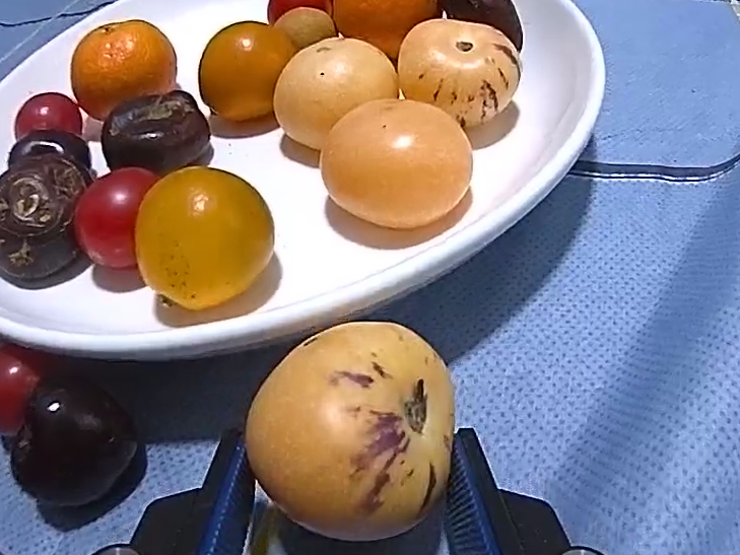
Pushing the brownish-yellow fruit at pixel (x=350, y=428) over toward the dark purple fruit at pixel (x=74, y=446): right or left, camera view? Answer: left
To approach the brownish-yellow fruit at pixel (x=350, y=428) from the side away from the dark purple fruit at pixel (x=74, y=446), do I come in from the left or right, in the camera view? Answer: right
